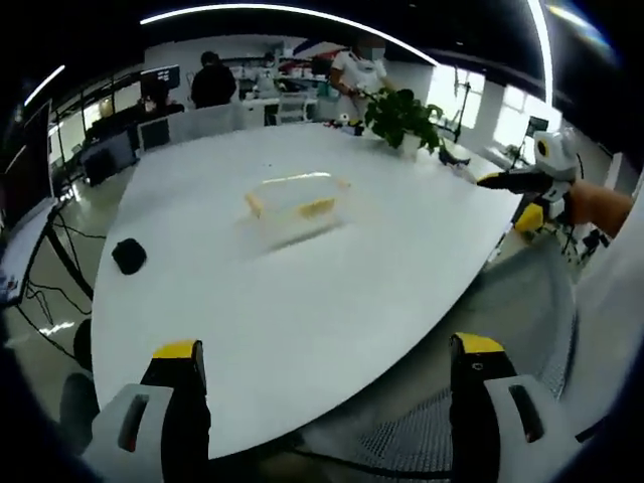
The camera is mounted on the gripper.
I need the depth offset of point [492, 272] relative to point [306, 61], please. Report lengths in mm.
-3358 mm
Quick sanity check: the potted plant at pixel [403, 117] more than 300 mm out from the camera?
yes
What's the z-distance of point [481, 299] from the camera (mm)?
316 mm
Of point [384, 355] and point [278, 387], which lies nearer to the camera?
point [278, 387]
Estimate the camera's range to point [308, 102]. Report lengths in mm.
2580 mm
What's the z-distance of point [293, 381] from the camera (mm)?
197 mm
